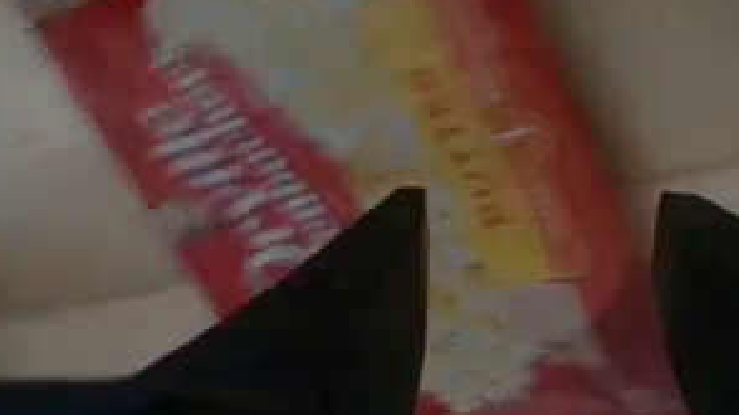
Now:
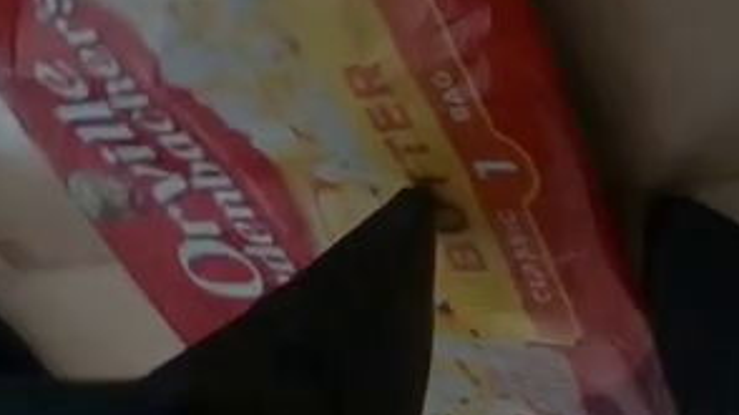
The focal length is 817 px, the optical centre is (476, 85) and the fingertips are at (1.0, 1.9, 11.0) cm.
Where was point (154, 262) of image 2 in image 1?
[226, 275]
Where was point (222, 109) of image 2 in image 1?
[306, 121]
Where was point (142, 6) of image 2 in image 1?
[249, 44]
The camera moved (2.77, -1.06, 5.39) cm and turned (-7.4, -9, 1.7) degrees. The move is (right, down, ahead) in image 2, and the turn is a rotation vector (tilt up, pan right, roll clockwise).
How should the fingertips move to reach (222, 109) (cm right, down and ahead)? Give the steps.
In image 1: (306, 121)
Lens distortion: small
With the camera's turn undone = (306, 121) rotated by (7.4, 9, -1.7) degrees = (436, 18)
Shift in x = 436 - 222 = 214 px
Pixels from centre = 436 - 476 = -40 px
Depth = (focal length · move right - pixels from centre · move ahead) / shift = (817 · 2.77 - (-40) · 5.39) / 214 = (2263.09 - (-215.6)) / 214 = 2478.69 / 214 = 11.6 cm
Right of the camera = (x - centre x) · depth / focal length = (222 - 476) · 11.6 / 817 = -3.6 cm
Down from the camera = (y - centre y) · depth / focal length = (109 - 85) · 11.6 / 817 = 0.3 cm
From the fingertips = (right, down, depth) - fingertips = (-3.6, 0.3, 11.6) - (1.0, 1.9, 11.0) = (-4.6, -1.6, 0.6) cm
Is that point where the fingertips would close? maybe
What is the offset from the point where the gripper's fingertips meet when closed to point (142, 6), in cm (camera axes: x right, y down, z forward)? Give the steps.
In image 1: (249, 44)
Lens distortion: small
With the camera's turn undone = (249, 44) rotated by (7.4, 9, -1.7) degrees = (378, -56)
Shift in x = 378 - 142 = 236 px
Pixels from centre = 378 - 476 = -98 px
Depth = (focal length · move right - pixels from centre · move ahead) / shift = (817 · 2.77 - (-98) · 5.39) / 236 = (2263.09 - (-528.22)) / 236 = 2791.31 / 236 = 11.8 cm
Right of the camera = (x - centre x) · depth / focal length = (142 - 476) · 11.8 / 817 = -4.8 cm
Down from the camera = (y - centre y) · depth / focal length = (6 - 85) · 11.8 / 817 = -1.1 cm
From the fingertips = (right, down, depth) - fingertips = (-4.8, -1.1, 11.8) - (1.0, 1.9, 11.0) = (-5.8, -3.0, 0.8) cm
Is that point where the fingertips would close? no
